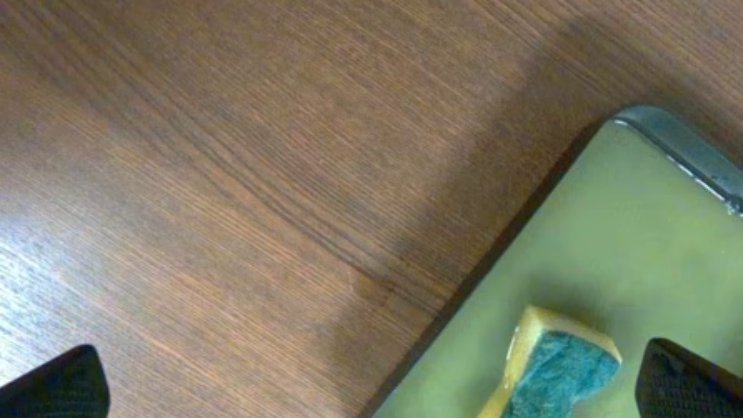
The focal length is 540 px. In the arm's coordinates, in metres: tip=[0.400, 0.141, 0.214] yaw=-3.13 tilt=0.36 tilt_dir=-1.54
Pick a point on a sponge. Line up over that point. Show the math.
Sponge: pixel (565, 360)
Spot straight below the gripper: (378, 203)
Gap right in the picture ≈ 0.103 m
Gap up in the picture ≈ -0.081 m
Picture right, in the arm's axes = (cos(yaw), sin(yaw)) = (cos(-3.13), sin(-3.13)) = (-1.000, -0.012)
Picture up, in the arm's axes = (-sin(yaw), cos(yaw)) = (0.012, -1.000)
Move = gap right × picture right + gap up × picture up = 0.103 × (-1.000, -0.012) + (-0.081) × (0.012, -1.000) = (-0.104, 0.080) m
New position = tip + move = (0.400, 0.141) + (-0.104, 0.080) = (0.296, 0.221) m
Distance to move = √((-0.104)² + 0.080²) = 0.131 m
Lined up to begin with (within 0.02 m)? 0.131 ≥ 0.02, so no
